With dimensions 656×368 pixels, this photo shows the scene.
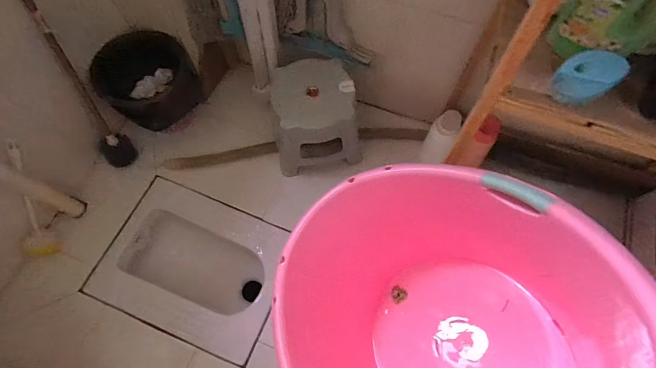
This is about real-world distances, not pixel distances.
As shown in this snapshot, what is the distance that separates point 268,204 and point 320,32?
0.555 meters

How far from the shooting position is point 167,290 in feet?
3.590

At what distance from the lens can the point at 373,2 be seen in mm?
1089

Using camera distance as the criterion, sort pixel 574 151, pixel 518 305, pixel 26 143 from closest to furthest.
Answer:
pixel 518 305
pixel 26 143
pixel 574 151

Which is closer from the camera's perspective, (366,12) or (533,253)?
(533,253)

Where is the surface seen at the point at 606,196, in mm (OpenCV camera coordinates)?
(893, 42, 1128)

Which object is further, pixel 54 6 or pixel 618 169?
pixel 618 169

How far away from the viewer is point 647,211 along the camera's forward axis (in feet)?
3.288

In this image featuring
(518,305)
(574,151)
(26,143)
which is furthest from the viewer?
(574,151)

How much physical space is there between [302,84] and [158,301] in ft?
2.649

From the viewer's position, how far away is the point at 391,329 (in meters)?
0.963

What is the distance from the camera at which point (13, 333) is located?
96.2 cm

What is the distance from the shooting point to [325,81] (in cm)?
112.7

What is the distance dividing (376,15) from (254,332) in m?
1.039

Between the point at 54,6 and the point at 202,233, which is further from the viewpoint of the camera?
the point at 202,233

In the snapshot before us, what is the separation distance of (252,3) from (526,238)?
903mm

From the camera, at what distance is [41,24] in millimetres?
863

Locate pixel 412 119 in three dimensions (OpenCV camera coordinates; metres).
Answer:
(0.303, -0.230, 1.257)

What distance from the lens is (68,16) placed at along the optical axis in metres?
0.907

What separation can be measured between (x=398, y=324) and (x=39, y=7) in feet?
3.953

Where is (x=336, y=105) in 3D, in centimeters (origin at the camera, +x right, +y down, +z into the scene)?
(2.9, -26.0, 116.8)

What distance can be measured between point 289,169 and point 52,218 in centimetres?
71.7

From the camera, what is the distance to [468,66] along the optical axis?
932 mm
